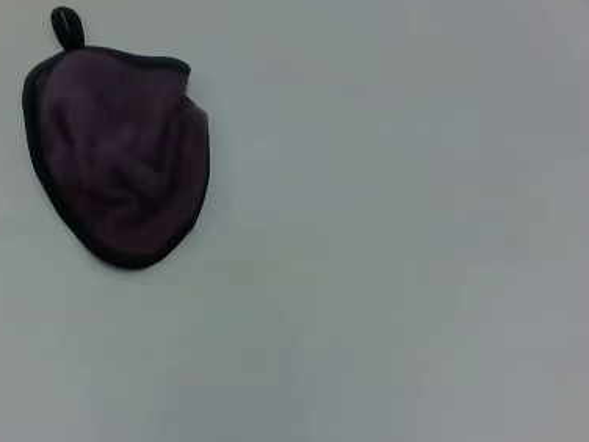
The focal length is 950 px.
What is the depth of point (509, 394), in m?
0.53
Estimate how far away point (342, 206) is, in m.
0.59
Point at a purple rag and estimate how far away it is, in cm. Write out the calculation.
Location: (118, 155)
Opposite edges: (24, 107), (205, 190)
Size in pixels = √((205 − 24)² + (190 − 107)²) = 199 px
Actual size ≈ 13.1 cm
Distance from the camera = focal length × actual size ÷ size in pixels = 950 × 13.1 ÷ 199 = 62.5 cm
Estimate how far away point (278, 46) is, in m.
0.66
